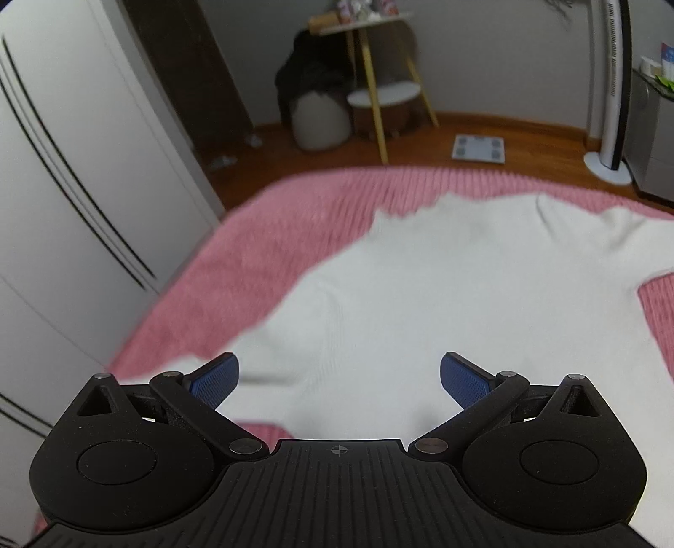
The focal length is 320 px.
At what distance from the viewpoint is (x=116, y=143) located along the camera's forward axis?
85.7 centimetres

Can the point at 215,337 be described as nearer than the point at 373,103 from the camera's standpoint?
Yes

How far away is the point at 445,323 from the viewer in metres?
0.313

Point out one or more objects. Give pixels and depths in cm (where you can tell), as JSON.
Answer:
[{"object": "pink ribbed bedspread", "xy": [270, 249], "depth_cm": 47.8}, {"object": "yellow-legged side table", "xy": [373, 88], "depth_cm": 123.5}, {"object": "white tower fan", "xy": [611, 93]}, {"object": "dark garment", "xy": [312, 72], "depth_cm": 135.7}]

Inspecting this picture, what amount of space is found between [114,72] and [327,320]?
121.0 centimetres

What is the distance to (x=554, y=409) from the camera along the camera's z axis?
0.218 ft

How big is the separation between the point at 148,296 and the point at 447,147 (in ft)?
5.106

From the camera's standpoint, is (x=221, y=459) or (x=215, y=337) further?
(x=215, y=337)

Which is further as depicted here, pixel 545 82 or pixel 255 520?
pixel 545 82

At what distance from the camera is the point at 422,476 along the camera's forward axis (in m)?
0.051

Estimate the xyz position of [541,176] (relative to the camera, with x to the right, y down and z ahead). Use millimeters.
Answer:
(906, -463, 1132)

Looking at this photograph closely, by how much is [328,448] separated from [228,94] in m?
2.664

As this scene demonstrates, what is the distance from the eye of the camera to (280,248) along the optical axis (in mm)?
468

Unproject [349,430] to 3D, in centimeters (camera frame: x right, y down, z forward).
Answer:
(1.2, 14.5, 28.1)

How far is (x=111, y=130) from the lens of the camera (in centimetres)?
82.4

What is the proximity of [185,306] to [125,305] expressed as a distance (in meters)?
0.815

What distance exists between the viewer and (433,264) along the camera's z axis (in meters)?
0.367

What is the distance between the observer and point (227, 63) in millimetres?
1830
